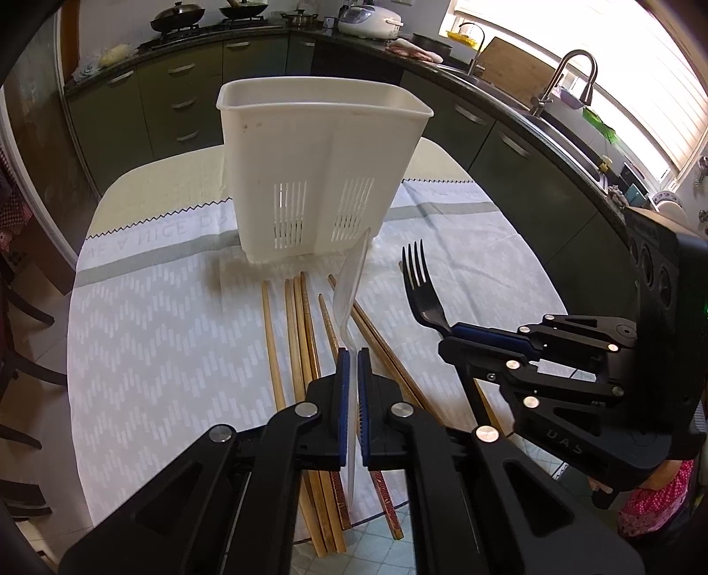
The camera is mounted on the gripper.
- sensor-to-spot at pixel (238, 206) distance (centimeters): 18.4
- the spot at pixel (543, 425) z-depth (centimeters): 8.1
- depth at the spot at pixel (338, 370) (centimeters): 10.4
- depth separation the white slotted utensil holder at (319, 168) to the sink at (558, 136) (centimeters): 53.7
